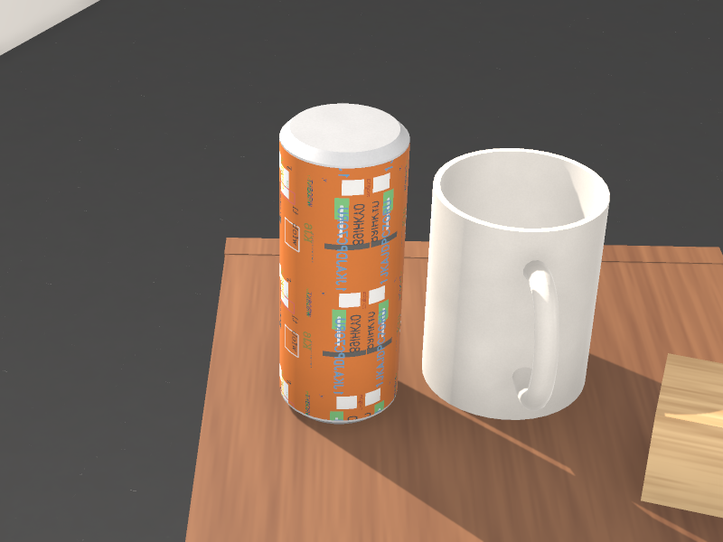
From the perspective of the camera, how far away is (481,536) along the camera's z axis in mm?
572

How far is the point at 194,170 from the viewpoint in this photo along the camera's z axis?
362.3 centimetres

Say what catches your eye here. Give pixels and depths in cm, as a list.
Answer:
- mug [511, 280]: 60.0 cm

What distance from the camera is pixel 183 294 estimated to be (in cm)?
312.7

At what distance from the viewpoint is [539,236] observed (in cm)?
58.8

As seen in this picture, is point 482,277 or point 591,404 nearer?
point 482,277

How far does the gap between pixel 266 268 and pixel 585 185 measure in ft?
0.606

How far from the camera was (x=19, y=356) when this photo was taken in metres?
2.914

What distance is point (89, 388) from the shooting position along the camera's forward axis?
9.273 ft

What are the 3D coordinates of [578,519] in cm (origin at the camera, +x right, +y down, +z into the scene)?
(8.8, 10.1, 58.2)

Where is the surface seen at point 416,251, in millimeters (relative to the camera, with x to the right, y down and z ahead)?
(29, -10, 759)

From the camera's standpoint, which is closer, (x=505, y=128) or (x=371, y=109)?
(x=371, y=109)

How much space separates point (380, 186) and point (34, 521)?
2064mm

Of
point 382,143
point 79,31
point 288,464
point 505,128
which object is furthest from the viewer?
point 79,31

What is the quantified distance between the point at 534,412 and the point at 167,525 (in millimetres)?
1942

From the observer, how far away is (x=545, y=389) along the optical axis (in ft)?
1.920

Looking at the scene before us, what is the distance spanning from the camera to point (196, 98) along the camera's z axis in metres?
3.984

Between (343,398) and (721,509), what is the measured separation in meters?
0.164
